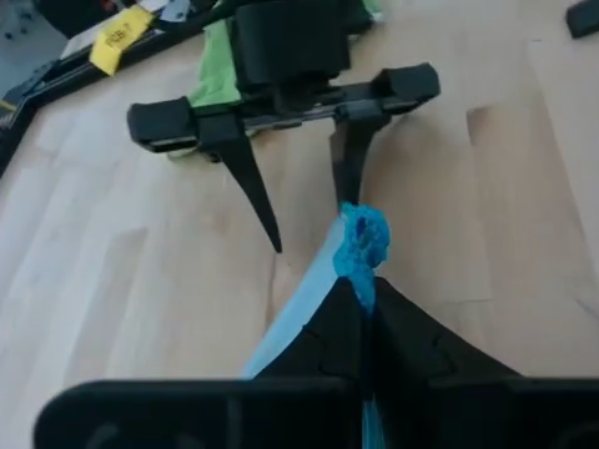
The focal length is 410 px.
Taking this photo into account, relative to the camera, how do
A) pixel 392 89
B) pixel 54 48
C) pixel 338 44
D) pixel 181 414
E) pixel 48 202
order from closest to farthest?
pixel 181 414
pixel 338 44
pixel 392 89
pixel 48 202
pixel 54 48

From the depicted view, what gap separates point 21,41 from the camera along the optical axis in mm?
3941

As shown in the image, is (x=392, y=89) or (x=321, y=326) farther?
(x=392, y=89)

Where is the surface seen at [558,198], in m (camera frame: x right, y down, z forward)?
(0.142, -0.014, 0.211)

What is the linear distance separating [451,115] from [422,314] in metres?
0.23

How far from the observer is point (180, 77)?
491 millimetres

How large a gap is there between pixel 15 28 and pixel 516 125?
5.36m

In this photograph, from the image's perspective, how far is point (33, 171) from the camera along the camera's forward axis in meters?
0.56

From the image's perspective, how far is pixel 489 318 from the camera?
199mm

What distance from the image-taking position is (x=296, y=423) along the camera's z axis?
0.04 meters

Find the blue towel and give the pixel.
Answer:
(360,237)

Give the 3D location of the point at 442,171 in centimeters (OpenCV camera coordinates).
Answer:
(9.2, -3.4, 25.5)

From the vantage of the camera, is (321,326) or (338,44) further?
(338,44)

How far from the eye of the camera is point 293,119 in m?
0.25

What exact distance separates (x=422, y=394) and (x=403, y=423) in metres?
0.01

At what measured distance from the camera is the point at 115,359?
0.32m

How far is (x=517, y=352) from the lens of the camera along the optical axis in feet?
0.61

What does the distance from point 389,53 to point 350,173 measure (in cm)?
14.6
